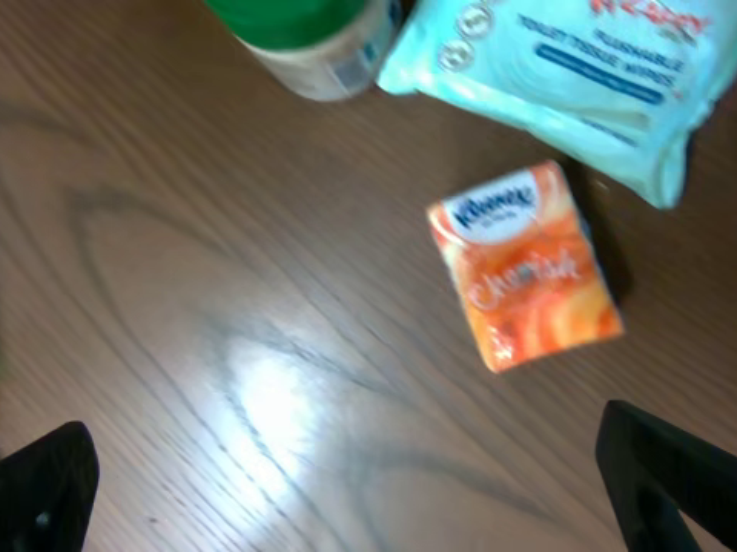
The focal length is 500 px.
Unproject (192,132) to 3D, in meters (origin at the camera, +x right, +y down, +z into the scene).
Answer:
(-0.092, -0.075, 0.254)

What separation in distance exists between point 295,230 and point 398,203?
5.2cm

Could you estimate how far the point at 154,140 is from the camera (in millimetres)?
258

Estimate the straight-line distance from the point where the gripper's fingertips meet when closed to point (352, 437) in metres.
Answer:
0.154

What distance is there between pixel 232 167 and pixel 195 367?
106mm

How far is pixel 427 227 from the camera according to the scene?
9.17 inches

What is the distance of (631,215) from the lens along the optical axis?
217 millimetres

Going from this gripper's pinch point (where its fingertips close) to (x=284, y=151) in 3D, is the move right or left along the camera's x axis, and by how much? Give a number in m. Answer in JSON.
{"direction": "left", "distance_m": 0.035}

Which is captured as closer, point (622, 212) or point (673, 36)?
point (673, 36)

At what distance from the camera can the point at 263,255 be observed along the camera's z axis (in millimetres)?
248

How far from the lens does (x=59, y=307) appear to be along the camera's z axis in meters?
0.272

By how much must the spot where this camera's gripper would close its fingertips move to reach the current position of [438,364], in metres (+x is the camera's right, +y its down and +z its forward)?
(0.039, 0.006, 0.138)

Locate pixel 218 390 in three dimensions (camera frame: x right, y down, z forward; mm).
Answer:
(-78, 60, 255)

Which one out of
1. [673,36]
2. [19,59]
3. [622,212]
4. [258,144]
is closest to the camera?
[673,36]

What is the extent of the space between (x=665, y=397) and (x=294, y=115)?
0.209 meters

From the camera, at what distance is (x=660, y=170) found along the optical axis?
19.1cm

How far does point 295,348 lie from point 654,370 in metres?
0.159

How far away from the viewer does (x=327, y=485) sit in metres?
0.244

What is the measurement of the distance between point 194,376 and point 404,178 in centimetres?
14.8

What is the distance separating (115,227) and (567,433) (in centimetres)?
24.8

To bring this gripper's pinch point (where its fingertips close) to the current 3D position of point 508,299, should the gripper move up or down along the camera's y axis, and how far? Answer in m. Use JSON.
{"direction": "up", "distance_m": 0.025}

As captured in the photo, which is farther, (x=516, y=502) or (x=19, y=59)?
(x=19, y=59)

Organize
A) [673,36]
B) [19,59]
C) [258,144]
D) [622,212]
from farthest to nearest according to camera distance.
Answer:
[19,59] → [258,144] → [622,212] → [673,36]

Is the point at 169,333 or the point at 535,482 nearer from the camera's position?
the point at 535,482

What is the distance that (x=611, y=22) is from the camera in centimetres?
18.9

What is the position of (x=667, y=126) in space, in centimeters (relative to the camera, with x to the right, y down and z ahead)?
(10.7, -5.4, 18.5)

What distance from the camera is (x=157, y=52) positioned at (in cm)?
25.7
